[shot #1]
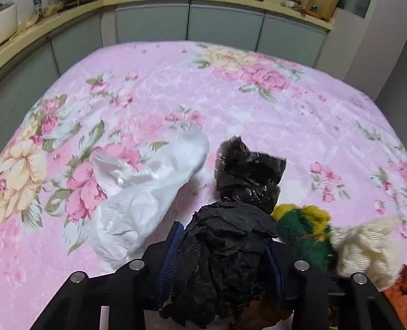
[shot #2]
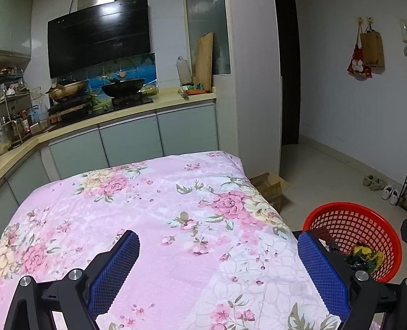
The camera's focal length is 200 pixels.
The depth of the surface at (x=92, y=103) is 146.9cm.
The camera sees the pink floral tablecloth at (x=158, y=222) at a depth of 34.3cm.
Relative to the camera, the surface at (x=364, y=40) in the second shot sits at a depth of 108.5cm.
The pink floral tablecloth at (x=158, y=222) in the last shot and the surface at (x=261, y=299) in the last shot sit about 21.9cm from each other.
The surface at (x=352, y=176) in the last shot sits 155.1cm from the camera.
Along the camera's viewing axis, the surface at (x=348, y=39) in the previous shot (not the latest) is 65.0cm out.
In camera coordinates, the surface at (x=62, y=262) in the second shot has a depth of 25.9cm.
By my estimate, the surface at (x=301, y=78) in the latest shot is 208.5cm from the camera.
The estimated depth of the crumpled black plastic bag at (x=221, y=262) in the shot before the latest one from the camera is 8.3cm.
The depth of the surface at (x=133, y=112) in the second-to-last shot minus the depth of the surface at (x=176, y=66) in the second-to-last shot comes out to -6.6cm.
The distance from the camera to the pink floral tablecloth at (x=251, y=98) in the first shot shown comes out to 25.1cm.
